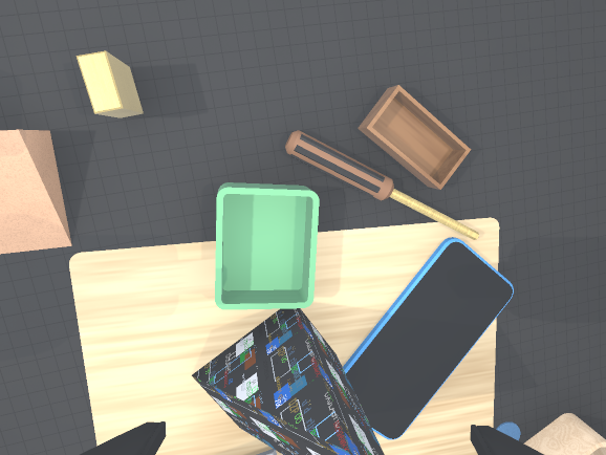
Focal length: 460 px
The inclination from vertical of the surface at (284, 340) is 0 deg.
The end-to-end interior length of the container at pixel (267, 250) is 6.8 centimetres.
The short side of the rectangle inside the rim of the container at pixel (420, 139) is 2.9 centimetres.
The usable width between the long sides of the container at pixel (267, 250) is 5.4 centimetres.
